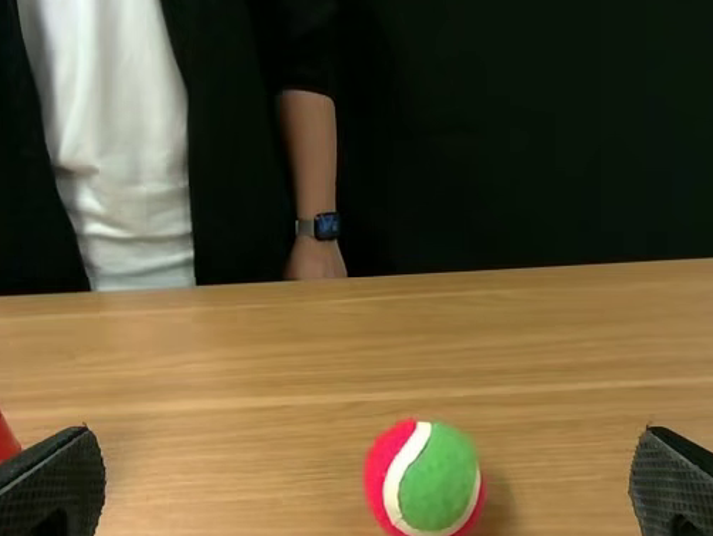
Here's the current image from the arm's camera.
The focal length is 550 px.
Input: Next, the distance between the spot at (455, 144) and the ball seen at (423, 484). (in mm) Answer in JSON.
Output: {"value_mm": 598}
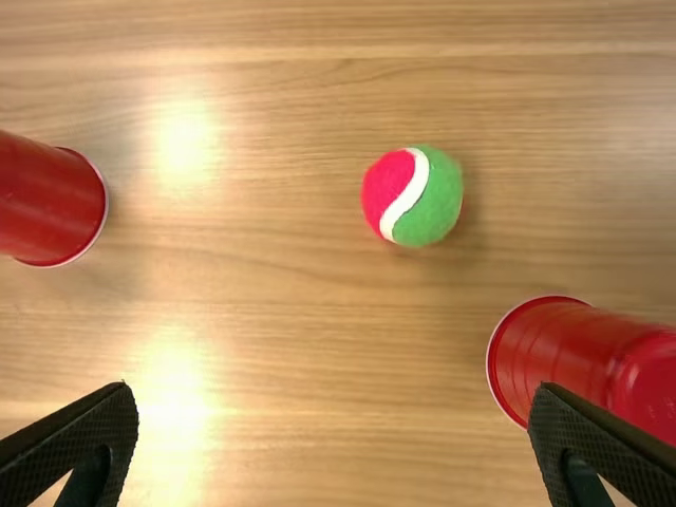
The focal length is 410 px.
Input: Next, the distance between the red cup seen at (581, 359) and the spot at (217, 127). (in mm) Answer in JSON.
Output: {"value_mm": 283}
